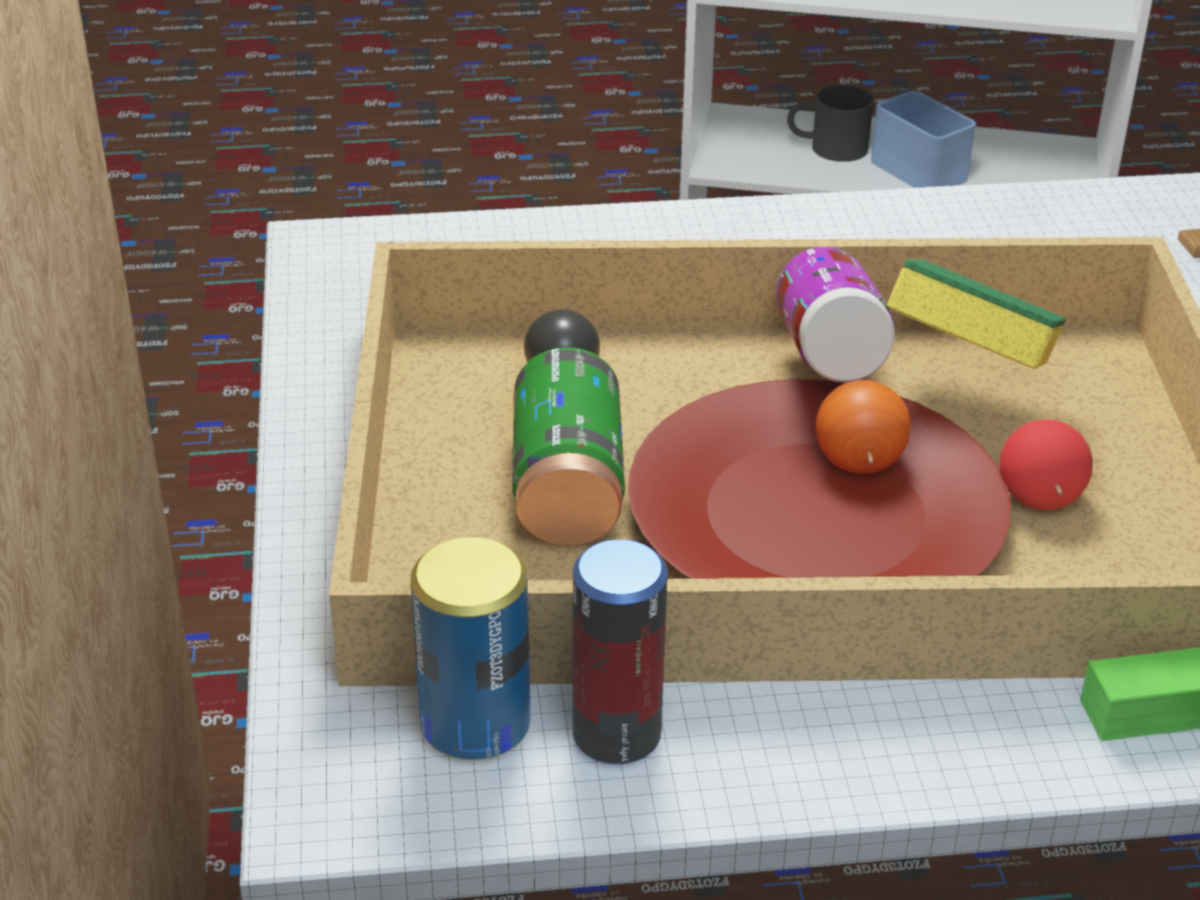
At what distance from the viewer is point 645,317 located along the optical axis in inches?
57.93

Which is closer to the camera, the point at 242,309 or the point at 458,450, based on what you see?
the point at 458,450

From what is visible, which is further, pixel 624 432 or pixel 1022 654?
pixel 624 432

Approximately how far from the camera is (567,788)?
1.100 meters

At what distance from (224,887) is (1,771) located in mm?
910

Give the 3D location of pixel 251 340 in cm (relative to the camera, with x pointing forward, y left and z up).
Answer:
(269.2, 49.4, 15.5)

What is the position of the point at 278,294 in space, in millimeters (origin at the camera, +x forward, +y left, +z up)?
(1515, 256, 124)

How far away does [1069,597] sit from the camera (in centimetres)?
113.5

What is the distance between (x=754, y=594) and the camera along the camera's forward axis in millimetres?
1127

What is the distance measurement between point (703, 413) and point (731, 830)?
36.9 cm

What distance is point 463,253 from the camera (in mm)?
1432

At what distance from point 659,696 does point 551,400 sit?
10.15 inches

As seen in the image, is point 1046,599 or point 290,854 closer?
point 290,854

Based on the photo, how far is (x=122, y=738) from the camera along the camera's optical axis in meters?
1.463

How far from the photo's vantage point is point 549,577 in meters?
1.242

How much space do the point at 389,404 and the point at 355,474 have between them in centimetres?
18.9

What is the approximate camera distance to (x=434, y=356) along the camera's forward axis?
4.733 ft
